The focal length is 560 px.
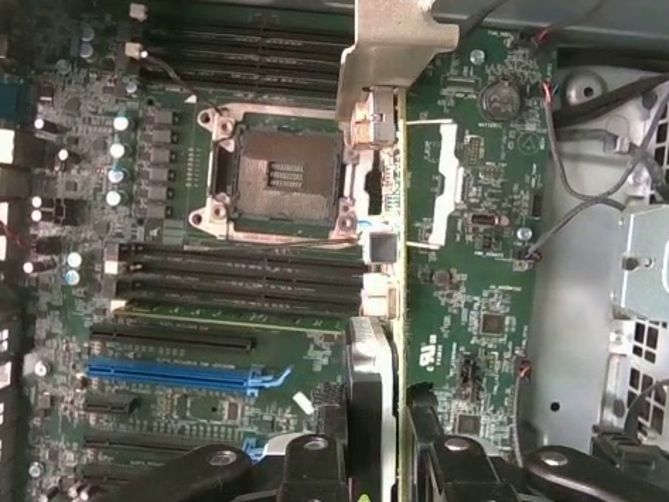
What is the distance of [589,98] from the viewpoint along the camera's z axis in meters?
0.32

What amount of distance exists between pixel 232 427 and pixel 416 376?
0.355 ft

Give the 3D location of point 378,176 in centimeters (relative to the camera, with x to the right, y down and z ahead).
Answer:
(2.4, -4.0, 29.7)

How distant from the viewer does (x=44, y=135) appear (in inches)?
12.25

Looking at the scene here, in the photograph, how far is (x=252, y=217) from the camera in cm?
30.8

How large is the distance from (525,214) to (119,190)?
227 mm

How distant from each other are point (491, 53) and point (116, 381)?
28.0cm

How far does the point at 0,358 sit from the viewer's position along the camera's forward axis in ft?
0.99

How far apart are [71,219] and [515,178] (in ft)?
0.82

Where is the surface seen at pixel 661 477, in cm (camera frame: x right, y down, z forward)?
(14.3, 9.9, 24.1)

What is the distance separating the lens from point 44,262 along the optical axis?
0.32m

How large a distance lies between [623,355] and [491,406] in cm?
8.6

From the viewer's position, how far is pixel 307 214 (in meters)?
0.31

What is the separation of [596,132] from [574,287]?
0.301 feet

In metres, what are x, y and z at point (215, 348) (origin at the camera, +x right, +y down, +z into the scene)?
(-0.065, 0.054, 0.311)

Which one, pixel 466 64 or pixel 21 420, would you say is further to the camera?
pixel 21 420

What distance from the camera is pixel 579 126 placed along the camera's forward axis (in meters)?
0.32

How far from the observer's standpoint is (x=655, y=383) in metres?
0.27

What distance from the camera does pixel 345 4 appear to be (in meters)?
0.29
